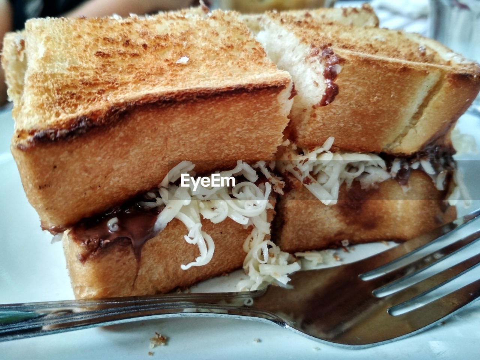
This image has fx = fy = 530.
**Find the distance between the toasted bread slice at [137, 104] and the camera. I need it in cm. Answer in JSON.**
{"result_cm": 10.2}

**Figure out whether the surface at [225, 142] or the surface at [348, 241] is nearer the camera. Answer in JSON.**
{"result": "surface at [225, 142]"}

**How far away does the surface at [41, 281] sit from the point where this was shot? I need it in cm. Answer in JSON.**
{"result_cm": 11.8}

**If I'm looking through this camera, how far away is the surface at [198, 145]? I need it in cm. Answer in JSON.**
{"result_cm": 11.2}

